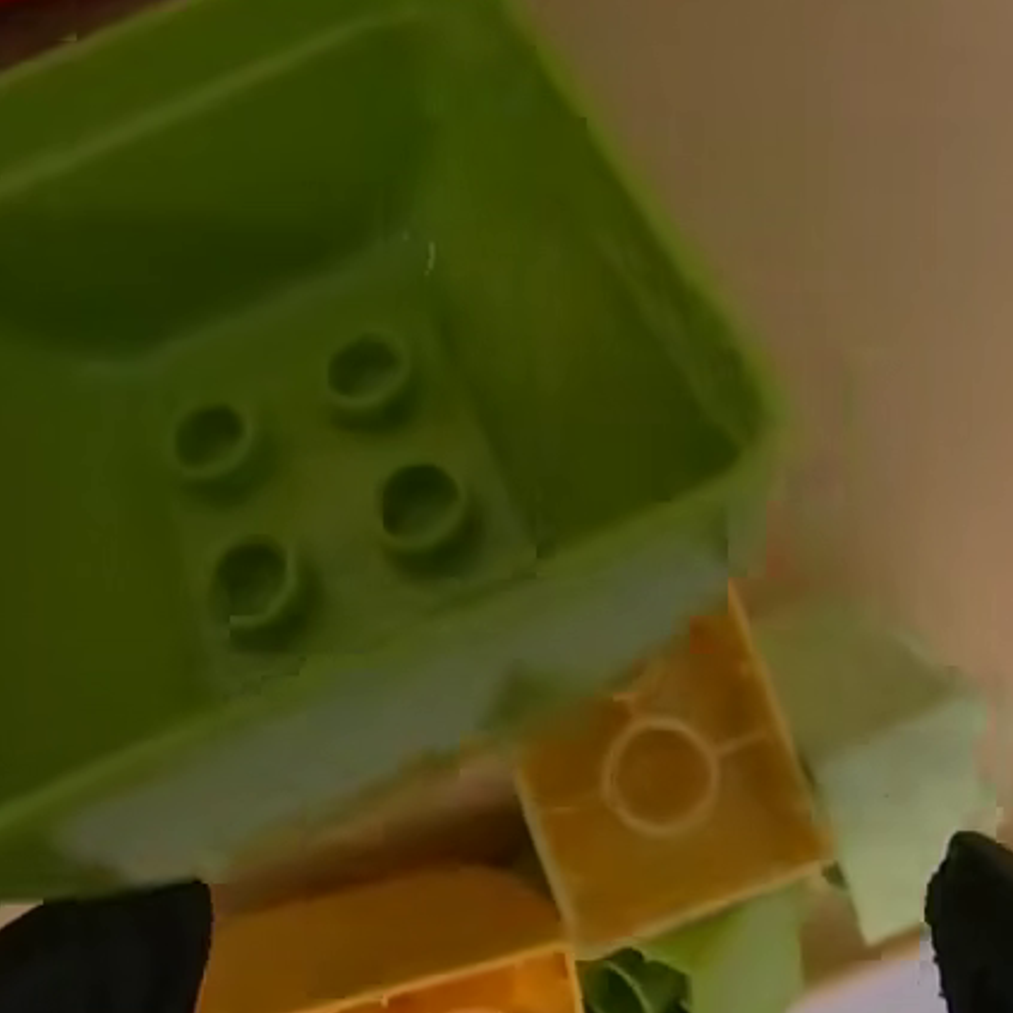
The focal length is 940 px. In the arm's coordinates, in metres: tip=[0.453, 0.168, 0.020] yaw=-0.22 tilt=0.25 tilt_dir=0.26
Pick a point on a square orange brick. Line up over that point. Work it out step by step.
Square orange brick: at (669, 781)
Where the gripper would land: (536, 813)
Gap right in the image ≈ 0.016 m
Gap up in the image ≈ 0.003 m
Image right, in the arm's axes = (cos(yaw), sin(yaw)) = (cos(-0.22), sin(-0.22)) = (0.976, -0.218)
Image up, in the arm's axes = (-sin(yaw), cos(yaw)) = (0.218, 0.976)
Move = gap right × image right + gap up × image up = 0.016 × (0.976, -0.218) + 0.003 × (0.218, 0.976) = (0.016, -0.001) m
Goal = tip + move = (0.453, 0.168) + (0.016, -0.001) = (0.469, 0.167) m
Distance to move = √(0.016² + (-0.001)²) = 0.016 m
Already lined up (within 0.02 m)? 0.016 < 0.02, so yes
